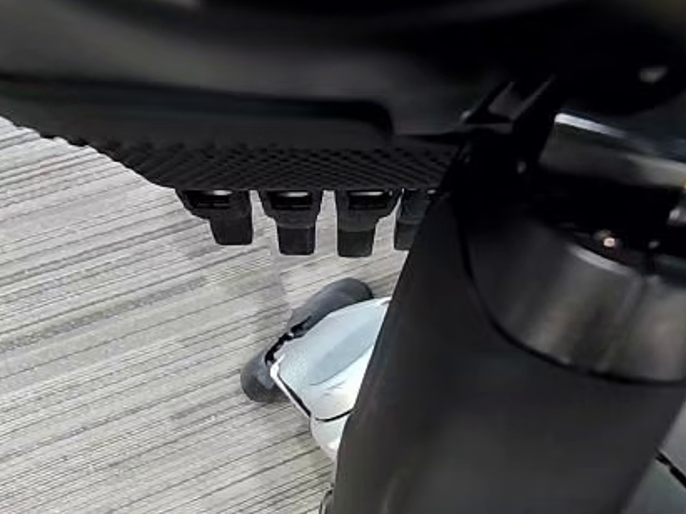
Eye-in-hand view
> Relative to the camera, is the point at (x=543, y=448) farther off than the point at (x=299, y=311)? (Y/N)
N
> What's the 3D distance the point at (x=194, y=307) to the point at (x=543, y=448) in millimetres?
531 millimeters
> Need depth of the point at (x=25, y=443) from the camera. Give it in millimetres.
510 millimeters
